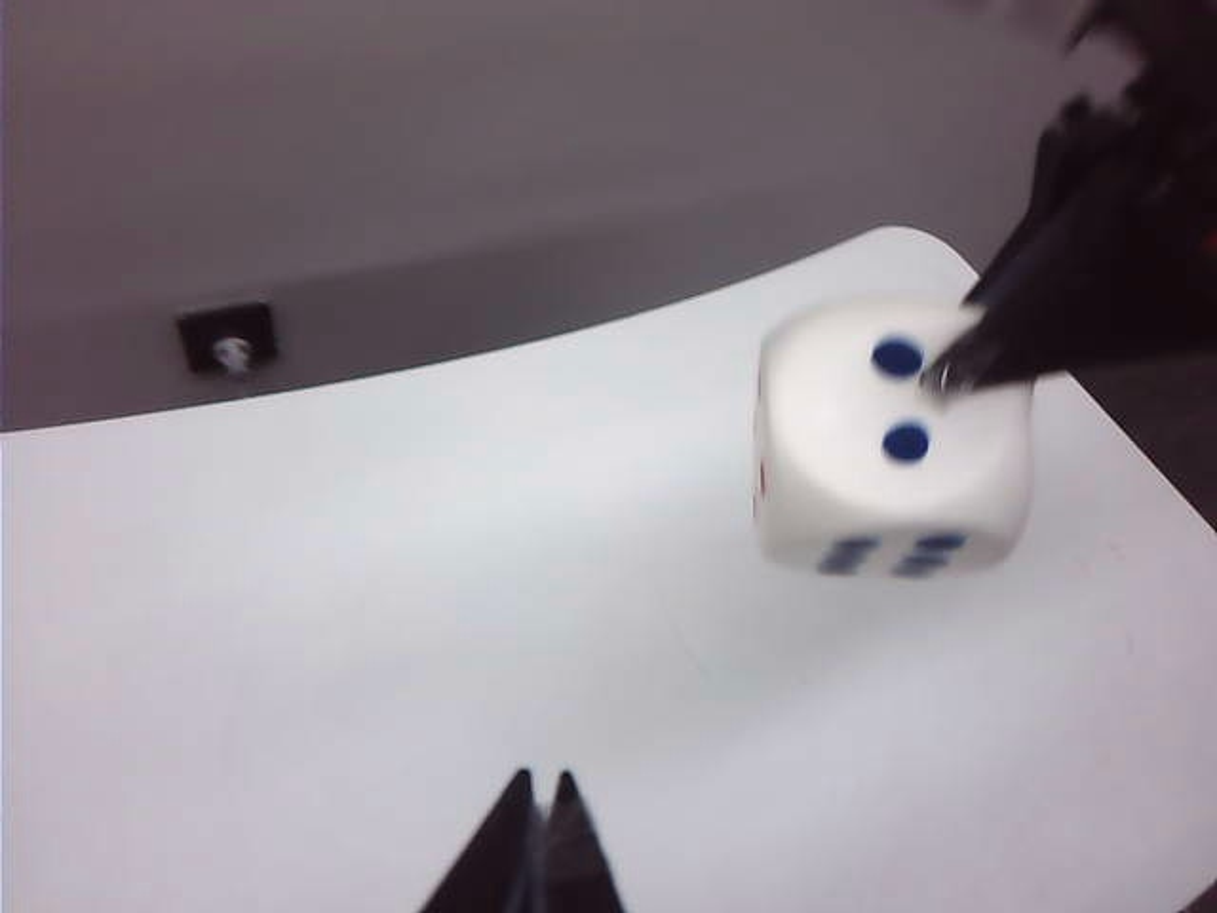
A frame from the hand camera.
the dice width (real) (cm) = 8.3
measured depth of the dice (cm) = 25.7
